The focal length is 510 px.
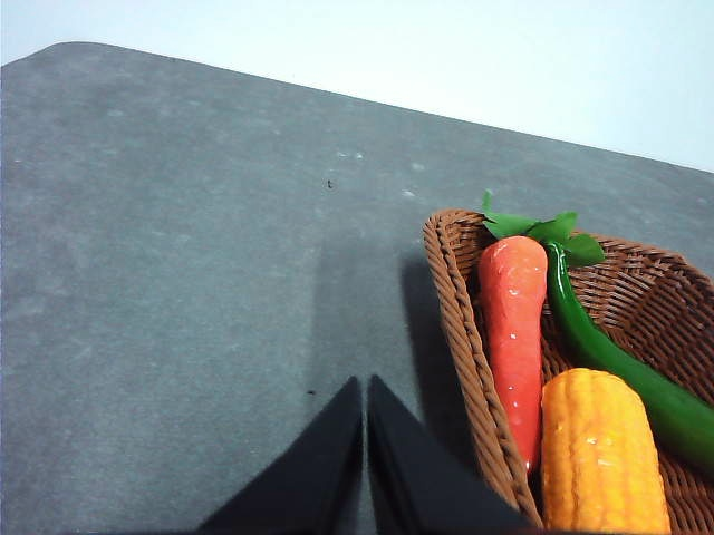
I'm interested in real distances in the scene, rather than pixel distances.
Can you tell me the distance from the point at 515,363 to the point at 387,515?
0.607 feet

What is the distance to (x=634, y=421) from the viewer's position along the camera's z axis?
0.717 ft

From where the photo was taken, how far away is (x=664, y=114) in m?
0.748

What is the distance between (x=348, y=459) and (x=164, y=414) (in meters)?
0.182

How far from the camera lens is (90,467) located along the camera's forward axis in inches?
8.33

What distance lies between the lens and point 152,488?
21.0 centimetres

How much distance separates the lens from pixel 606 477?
194 millimetres

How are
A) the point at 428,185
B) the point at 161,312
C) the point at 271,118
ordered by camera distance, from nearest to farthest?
the point at 161,312 → the point at 428,185 → the point at 271,118

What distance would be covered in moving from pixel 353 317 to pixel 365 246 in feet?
0.288

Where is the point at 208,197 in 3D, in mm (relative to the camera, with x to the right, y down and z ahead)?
(-130, -55, 406)

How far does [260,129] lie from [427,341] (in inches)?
12.98

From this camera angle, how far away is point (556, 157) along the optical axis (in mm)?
691

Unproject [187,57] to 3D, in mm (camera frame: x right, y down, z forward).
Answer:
(-244, -280, 679)

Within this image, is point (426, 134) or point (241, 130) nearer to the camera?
point (241, 130)

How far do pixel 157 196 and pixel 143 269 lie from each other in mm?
93

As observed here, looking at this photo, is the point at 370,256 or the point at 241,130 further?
the point at 241,130

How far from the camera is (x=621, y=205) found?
1.962 feet

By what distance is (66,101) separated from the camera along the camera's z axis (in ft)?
1.603

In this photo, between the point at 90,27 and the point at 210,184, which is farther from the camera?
the point at 90,27

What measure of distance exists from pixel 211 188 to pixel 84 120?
154 millimetres

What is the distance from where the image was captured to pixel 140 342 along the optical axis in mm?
271

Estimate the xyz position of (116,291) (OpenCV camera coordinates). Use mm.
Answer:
(-149, 14, 298)

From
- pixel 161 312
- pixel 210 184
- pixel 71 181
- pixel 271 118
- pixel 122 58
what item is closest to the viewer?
pixel 161 312
